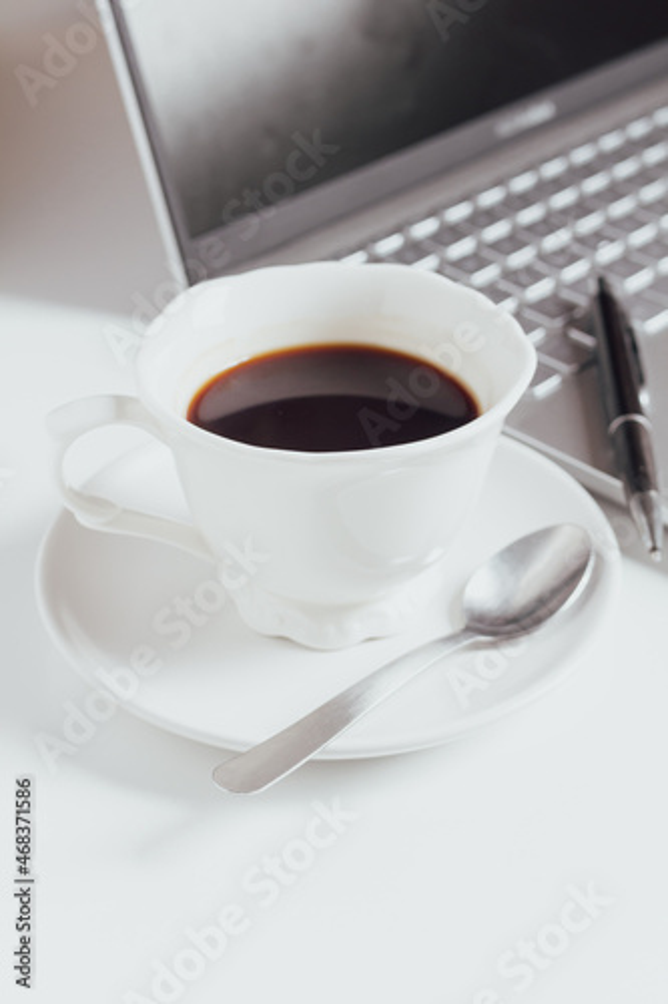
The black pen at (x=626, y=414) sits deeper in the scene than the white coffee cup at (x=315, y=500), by 9.7 cm.
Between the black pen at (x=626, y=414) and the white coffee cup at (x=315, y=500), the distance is 13.3 cm.
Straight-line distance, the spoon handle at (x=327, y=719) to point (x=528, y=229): 27.7 cm.
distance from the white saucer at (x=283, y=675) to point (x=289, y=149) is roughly 22.9 cm
